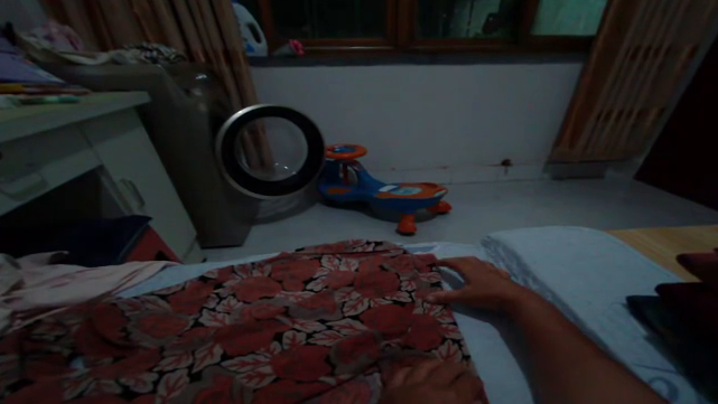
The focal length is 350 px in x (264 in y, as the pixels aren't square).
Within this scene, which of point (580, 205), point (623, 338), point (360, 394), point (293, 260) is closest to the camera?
point (360, 394)

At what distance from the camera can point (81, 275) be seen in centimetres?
51.3

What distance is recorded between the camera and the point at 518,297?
1.192ft

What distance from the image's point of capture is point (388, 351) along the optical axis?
1.097ft

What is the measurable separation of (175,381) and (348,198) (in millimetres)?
1645

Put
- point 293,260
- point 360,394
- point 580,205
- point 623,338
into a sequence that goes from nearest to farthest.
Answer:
1. point 360,394
2. point 623,338
3. point 293,260
4. point 580,205

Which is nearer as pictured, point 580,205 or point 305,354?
point 305,354

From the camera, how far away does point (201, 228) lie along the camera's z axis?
1.42 meters

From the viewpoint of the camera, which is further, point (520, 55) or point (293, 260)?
point (520, 55)

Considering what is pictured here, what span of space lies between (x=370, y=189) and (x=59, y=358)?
1526 millimetres

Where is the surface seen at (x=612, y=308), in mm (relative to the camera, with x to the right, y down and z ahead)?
(306, 170, 381)

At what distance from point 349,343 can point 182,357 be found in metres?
0.18

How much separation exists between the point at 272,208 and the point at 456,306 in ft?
5.52

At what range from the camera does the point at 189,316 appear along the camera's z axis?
42.0 centimetres

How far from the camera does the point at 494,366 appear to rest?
32.4 centimetres

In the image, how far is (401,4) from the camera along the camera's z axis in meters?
1.87

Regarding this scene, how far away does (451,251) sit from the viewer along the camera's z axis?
57.2 cm

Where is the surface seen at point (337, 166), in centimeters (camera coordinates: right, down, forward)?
(-11.7, -24.3, 202.9)

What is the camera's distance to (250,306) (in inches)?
17.44

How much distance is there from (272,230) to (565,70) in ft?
6.33

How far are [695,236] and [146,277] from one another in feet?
2.92

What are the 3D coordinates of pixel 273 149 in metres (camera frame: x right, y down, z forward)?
(-0.403, -0.315, 1.778)

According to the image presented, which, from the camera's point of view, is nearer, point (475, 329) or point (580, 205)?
point (475, 329)
